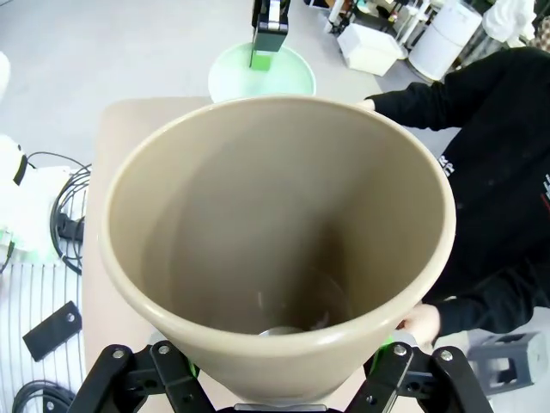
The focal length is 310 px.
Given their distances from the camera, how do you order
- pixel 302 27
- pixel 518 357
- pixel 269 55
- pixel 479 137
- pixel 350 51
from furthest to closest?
pixel 302 27 → pixel 350 51 → pixel 518 357 → pixel 479 137 → pixel 269 55

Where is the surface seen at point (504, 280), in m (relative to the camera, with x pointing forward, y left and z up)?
(0.417, -0.377, -0.111)

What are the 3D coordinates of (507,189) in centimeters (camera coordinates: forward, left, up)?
(41.5, -37.5, 4.0)

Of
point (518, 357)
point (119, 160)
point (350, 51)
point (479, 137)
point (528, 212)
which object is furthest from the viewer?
point (350, 51)

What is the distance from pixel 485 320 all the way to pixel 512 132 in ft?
1.02

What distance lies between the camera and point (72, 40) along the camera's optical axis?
5.861 feet

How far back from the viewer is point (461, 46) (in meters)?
2.16

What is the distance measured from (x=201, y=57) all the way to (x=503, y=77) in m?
2.00

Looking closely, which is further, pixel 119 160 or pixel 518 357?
pixel 518 357

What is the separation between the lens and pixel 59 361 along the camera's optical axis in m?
0.46

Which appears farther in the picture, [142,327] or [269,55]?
[142,327]

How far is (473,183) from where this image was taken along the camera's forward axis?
0.47 m

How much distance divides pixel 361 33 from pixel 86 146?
6.799 ft

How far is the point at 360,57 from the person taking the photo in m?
2.17

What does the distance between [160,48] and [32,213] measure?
1906mm

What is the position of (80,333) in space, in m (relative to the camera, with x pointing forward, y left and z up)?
(0.501, 0.396, -0.237)

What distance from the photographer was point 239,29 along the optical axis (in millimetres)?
2201

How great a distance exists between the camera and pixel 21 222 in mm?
460

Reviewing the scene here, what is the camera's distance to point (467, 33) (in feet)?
6.69

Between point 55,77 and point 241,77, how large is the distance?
212.9 centimetres

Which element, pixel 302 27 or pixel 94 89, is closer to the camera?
pixel 94 89

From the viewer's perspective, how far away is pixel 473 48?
101.19 inches

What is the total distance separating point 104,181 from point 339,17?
8.636 feet
